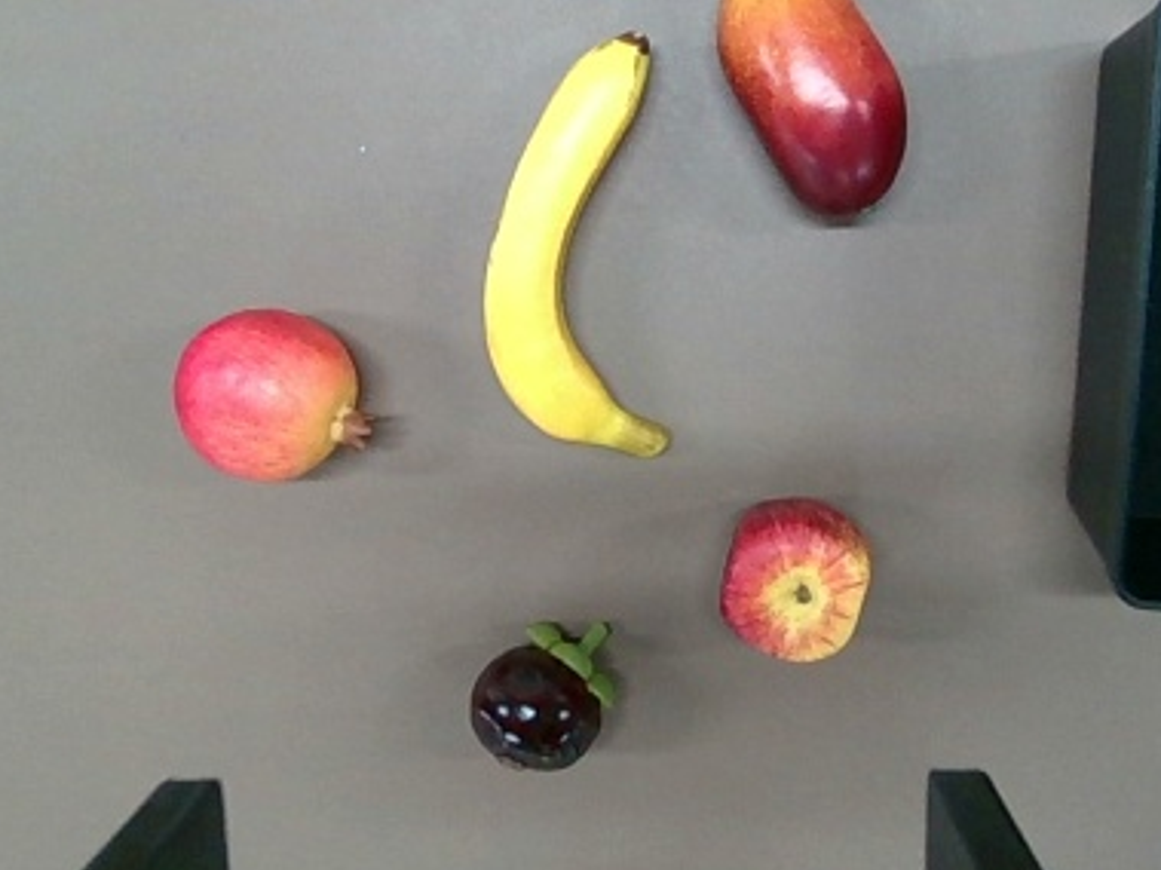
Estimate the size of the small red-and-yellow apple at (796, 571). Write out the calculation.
True size ≈ 6.9 cm
Endpoints: (773, 653), (817, 500)
Size in the image = sqrt((817 - 773)^2 + (653 - 500)^2) = 159 px
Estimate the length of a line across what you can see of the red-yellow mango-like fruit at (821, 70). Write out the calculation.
True size ≈ 6.2 cm
Endpoints: (748, 112), (879, 38)
Size in the image = sqrt((879 - 748)^2 + (112 - 38)^2) = 150 px
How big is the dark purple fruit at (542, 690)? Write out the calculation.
True size ≈ 6.5 cm
Endpoints: (542, 623), (542, 767)
Size in the image = 767 - 623 = 144 px
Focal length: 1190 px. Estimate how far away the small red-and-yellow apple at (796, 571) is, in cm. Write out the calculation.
Depth = focal length * true size / size in the image = 1190 * 6.9 / 159 = 51.6 cm
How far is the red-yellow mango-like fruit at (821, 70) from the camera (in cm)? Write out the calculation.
Depth = focal length * true size / size in the image = 1190 * 6.2 / 150 = 49.2 cm
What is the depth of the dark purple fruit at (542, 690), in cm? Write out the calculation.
Depth = focal length * true size / size in the image = 1190 * 6.5 / 144 = 53.7 cm
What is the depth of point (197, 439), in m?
0.515
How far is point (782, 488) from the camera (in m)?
0.565
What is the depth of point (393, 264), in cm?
55.9
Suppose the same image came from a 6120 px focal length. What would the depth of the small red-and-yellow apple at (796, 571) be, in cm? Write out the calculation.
Depth = focal length * true size / size in the image = 6120 * 6.9 / 159 = 265.6 cm
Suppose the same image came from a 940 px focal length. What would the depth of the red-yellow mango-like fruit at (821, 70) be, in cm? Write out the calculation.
Depth = focal length * true size / size in the image = 940 * 6.2 / 150 = 38.9 cm
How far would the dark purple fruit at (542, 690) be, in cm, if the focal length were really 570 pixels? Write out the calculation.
Depth = focal length * true size / size in the image = 570 * 6.5 / 144 = 25.7 cm
